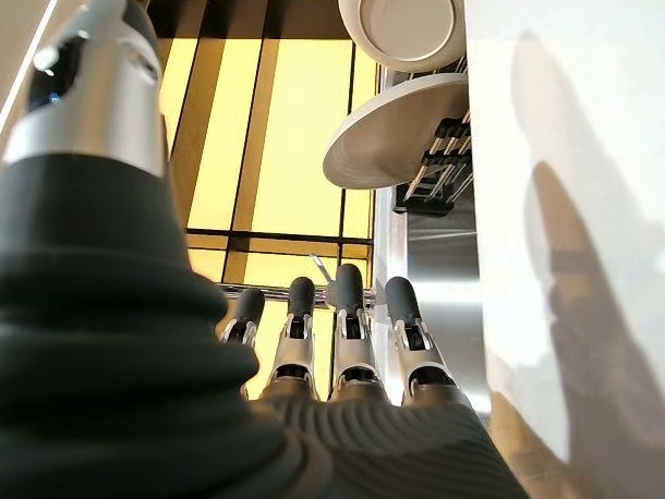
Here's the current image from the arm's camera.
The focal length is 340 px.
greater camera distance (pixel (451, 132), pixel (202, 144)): pixel (202, 144)
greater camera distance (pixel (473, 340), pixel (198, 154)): pixel (198, 154)
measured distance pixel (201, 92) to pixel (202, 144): 0.155 m
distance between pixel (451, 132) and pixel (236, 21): 0.817 m
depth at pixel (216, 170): 0.826 m
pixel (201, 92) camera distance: 0.877 m
